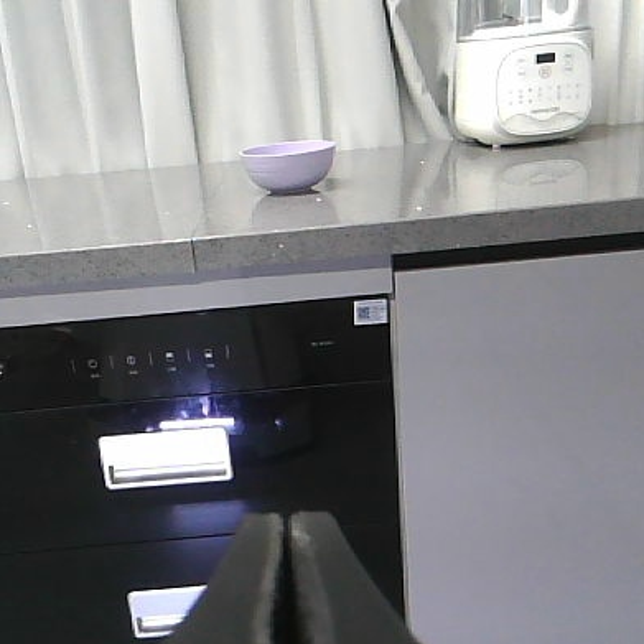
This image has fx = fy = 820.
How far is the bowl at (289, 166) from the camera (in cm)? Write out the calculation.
Actual size ~ 11.4 cm
Endpoints: (247, 170), (331, 163)
Apparent size = sqrt((331 - 247)**2 + (170 - 163)**2) = 84 px
Depth = focal length * actual size / apparent size = 820 * 11.4 / 84 = 111.3 cm
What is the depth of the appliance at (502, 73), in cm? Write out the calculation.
Actual size ~ 22.9 cm
Endpoints: (452, 73), (592, 73)
Apparent size = 592 - 452 = 140 px
Depth = focal length * actual size / apparent size = 820 * 22.9 / 140 = 134.1 cm
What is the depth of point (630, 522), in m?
1.079
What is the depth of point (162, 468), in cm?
105.3
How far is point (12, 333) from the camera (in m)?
0.987
